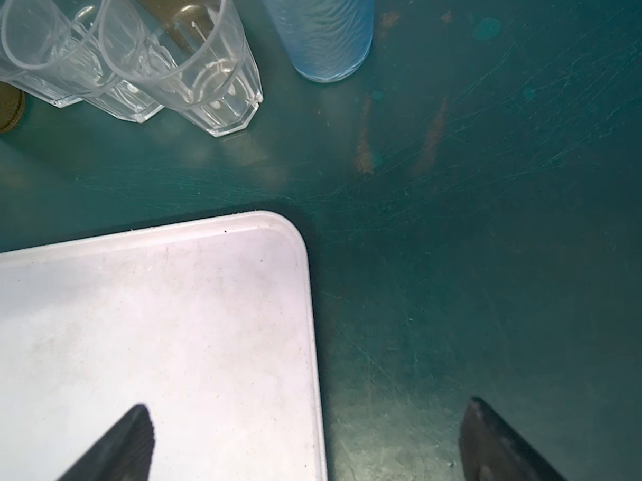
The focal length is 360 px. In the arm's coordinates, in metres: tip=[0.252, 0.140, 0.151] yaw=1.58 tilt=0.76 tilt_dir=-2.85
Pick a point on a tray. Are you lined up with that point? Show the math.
Tray: at (167, 317)
Spot straight below the gripper: (351, 361)
Error right in the picture ~ -0.133 m
Error up in the picture ~ 0.025 m
Picture right, in the arm's axes = (cos(yaw), sin(yaw)) = (cos(1.58), sin(1.58)) = (-0.009, 1.000)
Picture up, in the arm's axes = (-sin(yaw), cos(yaw)) = (-1.000, -0.009)
Move = error right * picture right + error up * picture up = -0.133 * (-0.009, 1.000) + 0.025 * (-1.000, -0.009) = (-0.024, -0.133) m
New position = tip + move = (0.252, 0.140) + (-0.024, -0.133) = (0.228, 0.007) m
Length of the move = sqrt((-0.024)**2 + (-0.133)**2) = 0.135 m
Lined up (within 0.02 m)? 0.135 >= 0.02, so no
